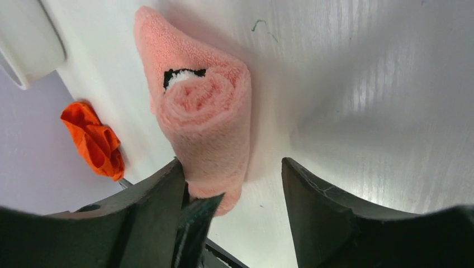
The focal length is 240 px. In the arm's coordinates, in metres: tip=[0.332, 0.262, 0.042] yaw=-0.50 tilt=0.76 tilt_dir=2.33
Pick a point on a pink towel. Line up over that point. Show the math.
Pink towel: at (198, 78)
Where the gripper would land: (236, 159)
Error right in the image ≈ -0.031 m
Error up in the image ≈ 0.045 m
Image right, in the arm's axes = (cos(yaw), sin(yaw)) = (cos(-0.50), sin(-0.50)) = (0.878, -0.479)
Image up, in the arm's axes = (-sin(yaw), cos(yaw)) = (0.479, 0.878)
Move = error right * image right + error up * image up = -0.031 * (0.878, -0.479) + 0.045 * (0.479, 0.878) = (-0.006, 0.054) m
Target = tip + move = (0.332, 0.262) + (-0.006, 0.054) = (0.326, 0.316) m
Distance to move = sqrt((-0.006)^2 + 0.054^2) = 0.054 m
Lined up already (within 0.02 m)? 0.054 >= 0.02, so no
